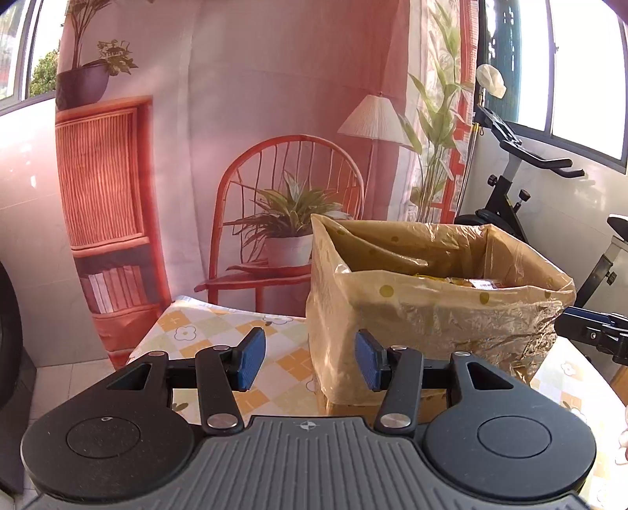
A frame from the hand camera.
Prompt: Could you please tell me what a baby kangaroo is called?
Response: A joey.

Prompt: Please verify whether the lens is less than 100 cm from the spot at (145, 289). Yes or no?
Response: yes

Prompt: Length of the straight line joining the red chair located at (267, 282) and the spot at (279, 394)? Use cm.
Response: approx 40.7 cm

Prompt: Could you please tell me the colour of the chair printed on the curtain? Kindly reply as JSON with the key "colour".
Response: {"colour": "red"}

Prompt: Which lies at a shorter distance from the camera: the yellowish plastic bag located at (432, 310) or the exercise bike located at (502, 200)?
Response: The closer one is the yellowish plastic bag.

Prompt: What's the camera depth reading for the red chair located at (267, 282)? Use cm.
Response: Depth: 75.4 cm.

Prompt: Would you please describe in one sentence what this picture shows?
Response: A dark two-part gripper with blue-tipped fingers faces a table with a checked cloth and a box lined with a shiny golden bag, in front of a printed curtain and an exercise bike by a window.

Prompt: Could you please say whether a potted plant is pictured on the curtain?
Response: Yes, there is.

